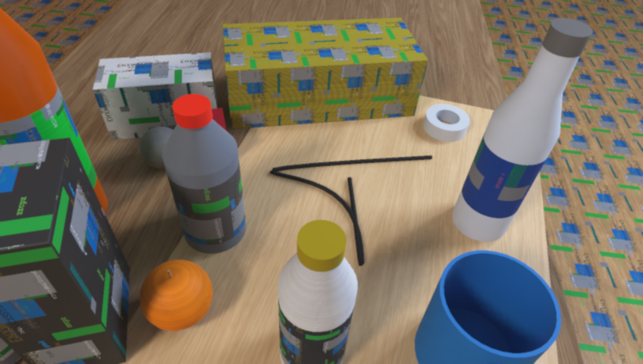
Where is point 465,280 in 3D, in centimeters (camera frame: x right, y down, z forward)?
(12.4, 8.5, 38.7)

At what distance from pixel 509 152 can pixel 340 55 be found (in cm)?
25.7

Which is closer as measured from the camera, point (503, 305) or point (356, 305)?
point (503, 305)

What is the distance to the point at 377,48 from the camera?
58.3 centimetres

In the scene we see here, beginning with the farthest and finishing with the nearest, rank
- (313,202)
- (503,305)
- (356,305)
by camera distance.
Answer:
1. (313,202)
2. (356,305)
3. (503,305)

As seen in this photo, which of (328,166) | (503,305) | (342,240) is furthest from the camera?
(328,166)

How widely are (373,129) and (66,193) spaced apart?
402mm

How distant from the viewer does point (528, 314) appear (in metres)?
0.36

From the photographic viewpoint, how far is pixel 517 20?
253.2 centimetres

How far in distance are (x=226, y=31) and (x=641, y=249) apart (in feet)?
4.88

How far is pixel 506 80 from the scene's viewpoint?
2090 mm

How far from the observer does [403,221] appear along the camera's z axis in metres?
0.50

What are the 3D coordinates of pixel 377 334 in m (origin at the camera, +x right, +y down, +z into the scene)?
(0.051, 0.138, 0.404)

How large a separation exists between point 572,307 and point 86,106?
1.31m

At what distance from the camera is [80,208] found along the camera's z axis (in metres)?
0.32

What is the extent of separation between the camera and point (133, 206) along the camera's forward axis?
1.618 ft

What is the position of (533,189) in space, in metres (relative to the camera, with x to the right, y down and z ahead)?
(0.258, 0.009, 0.544)

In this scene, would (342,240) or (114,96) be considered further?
(114,96)

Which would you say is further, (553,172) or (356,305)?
(553,172)

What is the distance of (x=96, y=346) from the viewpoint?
346 mm

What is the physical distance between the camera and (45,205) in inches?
10.73

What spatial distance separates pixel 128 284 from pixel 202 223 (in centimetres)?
9.2

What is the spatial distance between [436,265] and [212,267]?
0.23 meters
